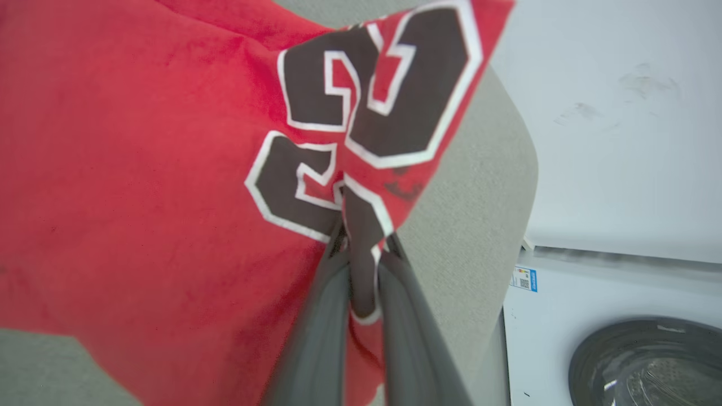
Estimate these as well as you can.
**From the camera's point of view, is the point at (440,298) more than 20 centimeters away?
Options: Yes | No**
Yes

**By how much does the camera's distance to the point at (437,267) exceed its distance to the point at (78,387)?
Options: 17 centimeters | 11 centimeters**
11 centimeters

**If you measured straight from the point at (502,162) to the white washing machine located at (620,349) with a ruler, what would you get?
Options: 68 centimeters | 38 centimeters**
68 centimeters

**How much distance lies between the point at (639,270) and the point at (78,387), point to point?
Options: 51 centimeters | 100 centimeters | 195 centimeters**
100 centimeters

